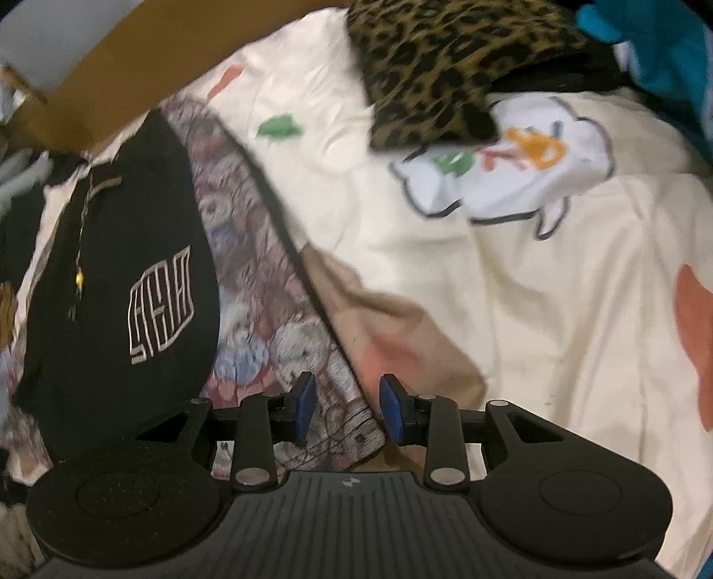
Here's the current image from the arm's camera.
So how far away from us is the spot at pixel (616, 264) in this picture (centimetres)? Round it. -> Depth: 14 centimetres.
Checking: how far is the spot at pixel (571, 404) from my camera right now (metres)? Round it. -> Roughly 0.13 metres.
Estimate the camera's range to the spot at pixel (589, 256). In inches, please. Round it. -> Roughly 6 inches.
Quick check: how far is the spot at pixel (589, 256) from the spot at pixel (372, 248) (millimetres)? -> Estimated: 128 millimetres.
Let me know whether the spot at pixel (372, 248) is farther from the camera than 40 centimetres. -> No.
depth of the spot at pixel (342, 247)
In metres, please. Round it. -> Approximately 0.20 metres.
